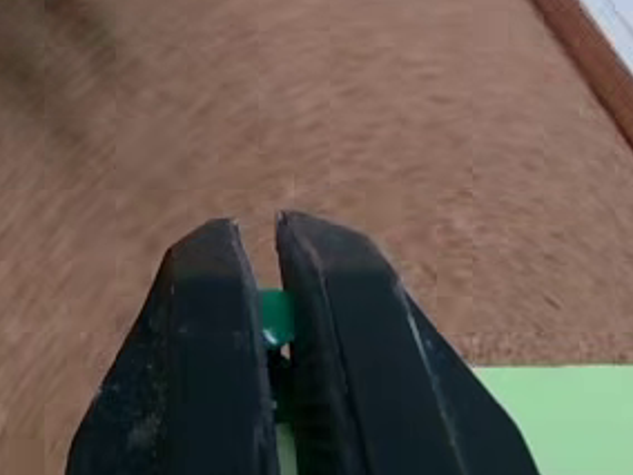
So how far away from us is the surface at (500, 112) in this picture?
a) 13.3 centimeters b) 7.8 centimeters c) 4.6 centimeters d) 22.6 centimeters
d
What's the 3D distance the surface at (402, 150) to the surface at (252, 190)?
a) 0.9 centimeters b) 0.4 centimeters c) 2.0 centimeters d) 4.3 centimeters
d
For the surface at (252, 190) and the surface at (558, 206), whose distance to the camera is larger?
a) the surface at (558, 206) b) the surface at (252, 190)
a
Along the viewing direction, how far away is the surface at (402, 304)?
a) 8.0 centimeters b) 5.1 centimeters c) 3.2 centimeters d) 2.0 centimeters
a
